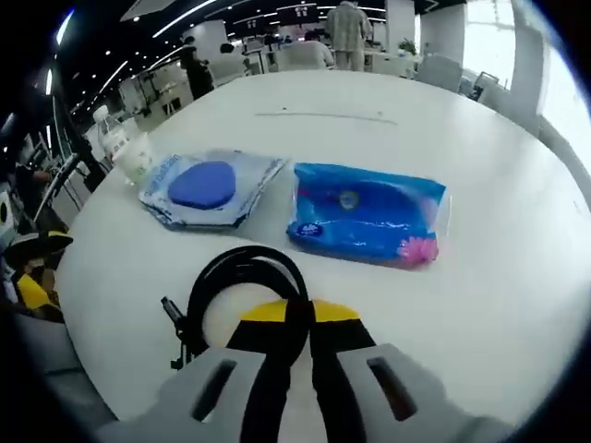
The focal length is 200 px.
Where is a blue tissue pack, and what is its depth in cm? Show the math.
Position in the image: (354, 214)
Edges: (358, 260), (372, 171)
Apparent size = √((372 − 358)² + (260 − 171)²) = 90 px
Real size ≈ 7.2 cm
Depth = focal length × real size ÷ apparent size = 200 × 7.2 ÷ 90 = 16.0 cm
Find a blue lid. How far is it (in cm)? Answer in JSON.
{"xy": [206, 186], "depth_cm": 20.9}
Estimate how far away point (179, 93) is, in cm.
314.8
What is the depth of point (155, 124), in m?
3.220
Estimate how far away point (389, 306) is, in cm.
12.2
